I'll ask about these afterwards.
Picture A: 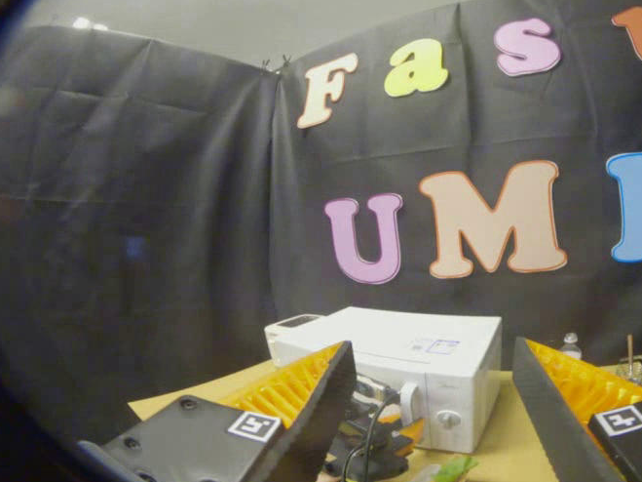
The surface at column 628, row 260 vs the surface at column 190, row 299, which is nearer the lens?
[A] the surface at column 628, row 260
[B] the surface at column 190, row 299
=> [A]
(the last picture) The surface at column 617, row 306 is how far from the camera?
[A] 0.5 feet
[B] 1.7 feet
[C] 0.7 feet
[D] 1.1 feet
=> [B]
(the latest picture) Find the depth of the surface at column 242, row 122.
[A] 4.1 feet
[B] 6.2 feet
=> [A]
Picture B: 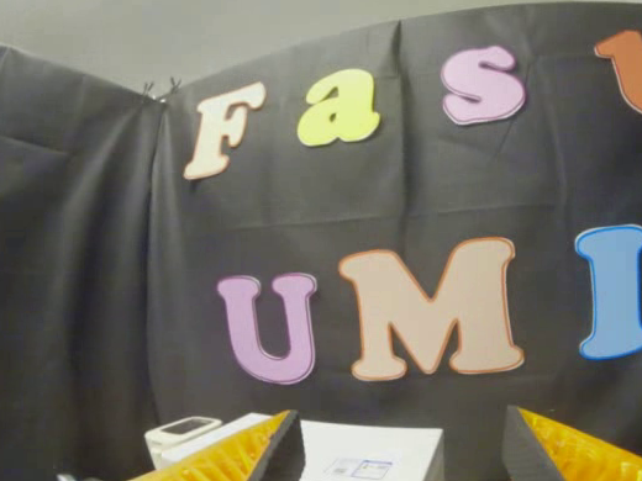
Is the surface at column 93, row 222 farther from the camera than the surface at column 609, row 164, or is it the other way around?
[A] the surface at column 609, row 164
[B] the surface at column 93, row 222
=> [B]
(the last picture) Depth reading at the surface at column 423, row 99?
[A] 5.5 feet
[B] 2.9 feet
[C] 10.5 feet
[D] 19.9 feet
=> [B]
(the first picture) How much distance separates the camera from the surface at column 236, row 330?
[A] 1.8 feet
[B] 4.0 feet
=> [B]
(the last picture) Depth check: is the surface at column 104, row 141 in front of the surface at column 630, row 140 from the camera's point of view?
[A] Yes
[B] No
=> [B]
